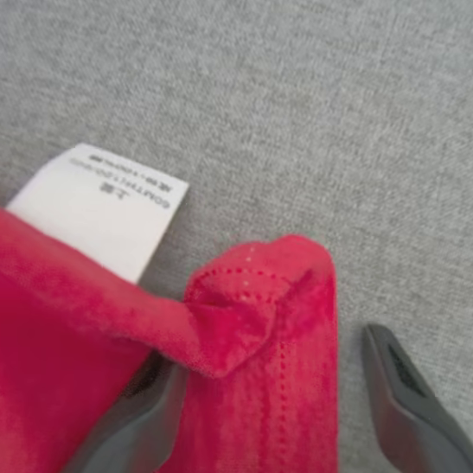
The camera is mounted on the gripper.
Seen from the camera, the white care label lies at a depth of 0.09 meters.
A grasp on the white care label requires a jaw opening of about 0.03 meters.
